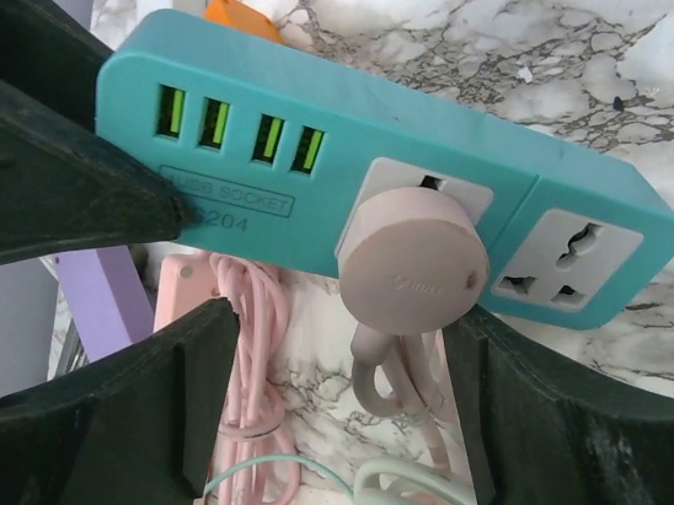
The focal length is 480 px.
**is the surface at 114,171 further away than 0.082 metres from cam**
Yes.

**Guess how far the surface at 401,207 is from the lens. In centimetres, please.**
About 10.9 centimetres.

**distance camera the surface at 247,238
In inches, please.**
5.0 inches from the camera.

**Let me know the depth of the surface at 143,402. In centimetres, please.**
Around 8.6 centimetres.

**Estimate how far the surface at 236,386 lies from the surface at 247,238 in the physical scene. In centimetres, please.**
Somewhere around 17.6 centimetres.

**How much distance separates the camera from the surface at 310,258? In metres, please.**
The camera is 0.131 metres from the surface at 310,258.

